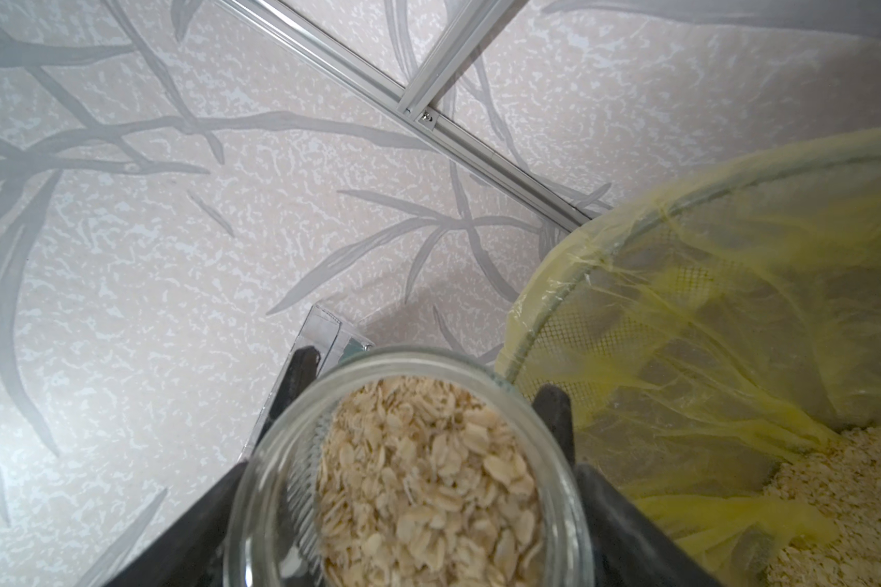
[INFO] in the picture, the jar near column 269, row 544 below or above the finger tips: below
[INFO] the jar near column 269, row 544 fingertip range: 3.6 centimeters
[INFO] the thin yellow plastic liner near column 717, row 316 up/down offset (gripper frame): down: 2.7 centimeters
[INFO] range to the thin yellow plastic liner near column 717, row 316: 21.4 centimeters
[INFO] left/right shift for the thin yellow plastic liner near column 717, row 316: right: 18.9 centimeters
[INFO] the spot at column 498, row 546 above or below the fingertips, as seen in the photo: below
